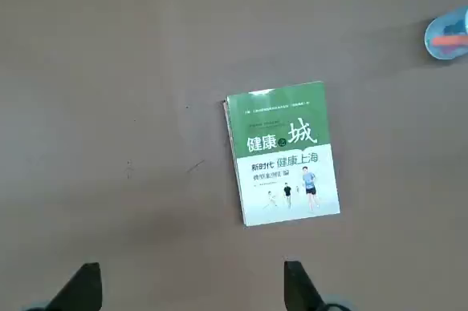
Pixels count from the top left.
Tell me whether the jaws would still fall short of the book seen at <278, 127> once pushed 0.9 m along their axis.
nope

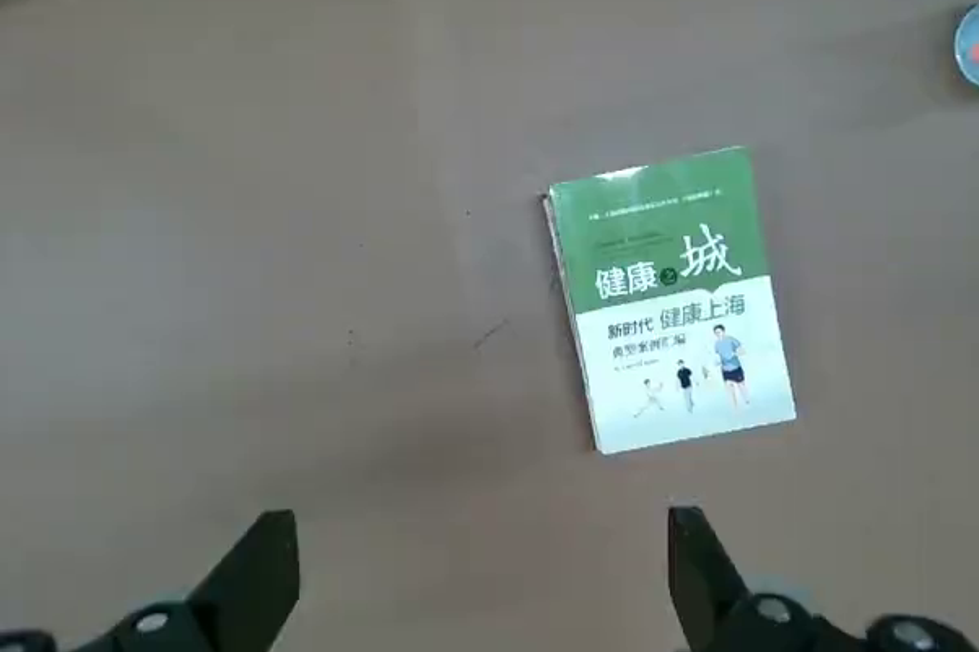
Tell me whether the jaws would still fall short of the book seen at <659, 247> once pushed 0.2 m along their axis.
yep

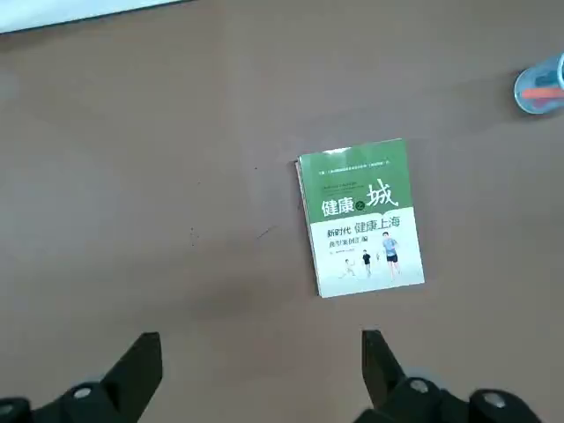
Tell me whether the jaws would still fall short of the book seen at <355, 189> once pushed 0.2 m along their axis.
yep

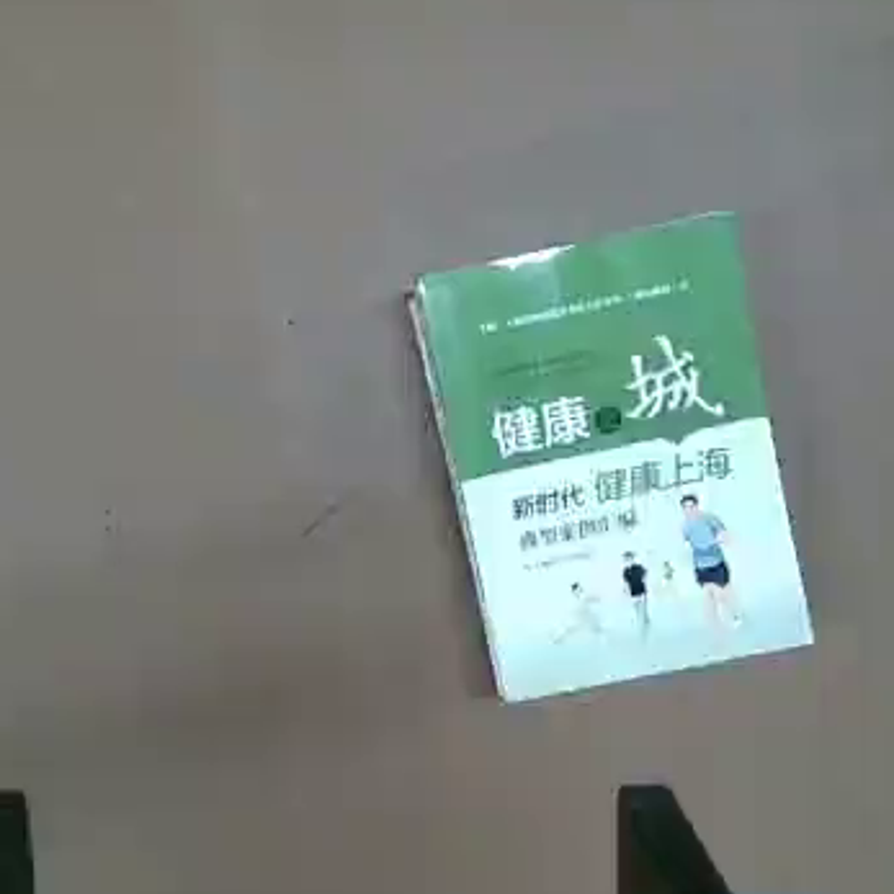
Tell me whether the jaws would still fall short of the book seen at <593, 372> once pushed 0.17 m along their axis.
yep

